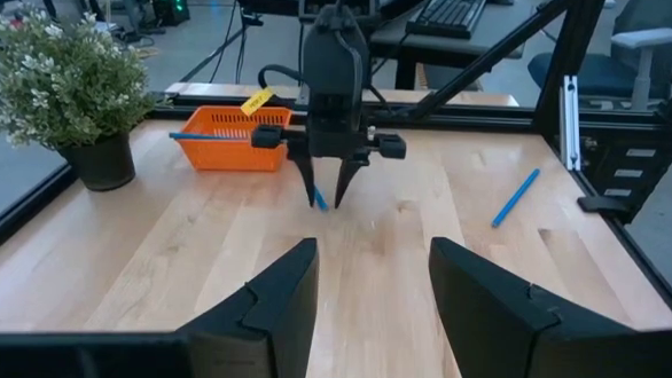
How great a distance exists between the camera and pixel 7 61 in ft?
1.293

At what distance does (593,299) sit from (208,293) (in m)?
0.390

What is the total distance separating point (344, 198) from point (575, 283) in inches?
11.12

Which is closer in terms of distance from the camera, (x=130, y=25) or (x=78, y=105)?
(x=78, y=105)

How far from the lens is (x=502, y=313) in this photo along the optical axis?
66 mm

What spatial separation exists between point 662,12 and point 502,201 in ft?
5.813

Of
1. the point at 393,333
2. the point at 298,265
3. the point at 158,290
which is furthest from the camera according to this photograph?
the point at 158,290

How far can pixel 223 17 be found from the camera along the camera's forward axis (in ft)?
15.771

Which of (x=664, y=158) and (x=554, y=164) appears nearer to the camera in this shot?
(x=554, y=164)

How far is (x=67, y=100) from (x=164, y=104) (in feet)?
1.058

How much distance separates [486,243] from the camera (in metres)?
0.431

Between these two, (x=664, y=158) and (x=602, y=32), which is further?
(x=602, y=32)

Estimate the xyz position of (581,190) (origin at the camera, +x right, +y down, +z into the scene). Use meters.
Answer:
(0.348, 0.003, 0.513)

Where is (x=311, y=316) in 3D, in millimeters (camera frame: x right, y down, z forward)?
(-6, 31, 90)

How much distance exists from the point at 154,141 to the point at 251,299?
2.116 ft

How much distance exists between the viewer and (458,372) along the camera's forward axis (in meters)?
0.308

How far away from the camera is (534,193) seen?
0.509 meters

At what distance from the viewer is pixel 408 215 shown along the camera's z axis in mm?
473

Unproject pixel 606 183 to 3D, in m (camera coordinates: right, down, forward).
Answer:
(0.501, -0.009, 0.672)

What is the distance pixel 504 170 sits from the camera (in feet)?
1.822

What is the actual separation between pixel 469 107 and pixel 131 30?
441.1 centimetres

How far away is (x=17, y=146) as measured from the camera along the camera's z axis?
401mm

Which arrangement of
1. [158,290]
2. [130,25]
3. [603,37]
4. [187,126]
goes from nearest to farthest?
[158,290] < [187,126] < [603,37] < [130,25]
